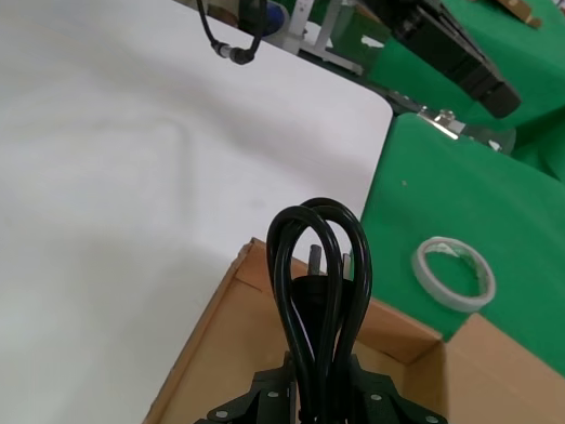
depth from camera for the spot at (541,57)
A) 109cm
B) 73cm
A)
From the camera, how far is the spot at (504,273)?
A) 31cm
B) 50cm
B)
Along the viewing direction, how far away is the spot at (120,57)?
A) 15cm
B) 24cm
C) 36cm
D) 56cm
D)
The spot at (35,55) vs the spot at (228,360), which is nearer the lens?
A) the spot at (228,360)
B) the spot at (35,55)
A)
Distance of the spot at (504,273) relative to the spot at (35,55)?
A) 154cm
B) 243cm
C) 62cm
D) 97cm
C)
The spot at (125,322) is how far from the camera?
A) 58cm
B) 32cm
B)
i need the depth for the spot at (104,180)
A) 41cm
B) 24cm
A)
